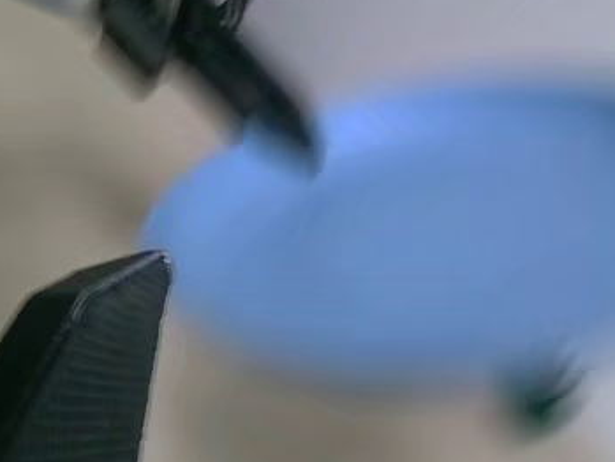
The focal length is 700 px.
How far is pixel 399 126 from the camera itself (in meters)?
0.340

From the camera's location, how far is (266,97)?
317 mm

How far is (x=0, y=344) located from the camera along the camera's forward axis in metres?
0.071

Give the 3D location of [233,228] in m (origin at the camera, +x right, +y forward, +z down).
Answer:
(-0.032, 0.308, -0.001)

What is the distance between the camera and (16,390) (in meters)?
0.064

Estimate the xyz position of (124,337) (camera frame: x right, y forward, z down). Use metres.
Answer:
(-0.022, 0.085, 0.013)

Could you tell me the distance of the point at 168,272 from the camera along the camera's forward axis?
102mm

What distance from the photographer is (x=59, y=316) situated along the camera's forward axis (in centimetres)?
7.3

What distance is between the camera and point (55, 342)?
0.069 metres

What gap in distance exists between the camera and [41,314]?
0.243 ft

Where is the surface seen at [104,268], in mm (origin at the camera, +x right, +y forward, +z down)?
(-26, 90, 5)

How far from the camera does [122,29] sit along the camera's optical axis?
1.002ft
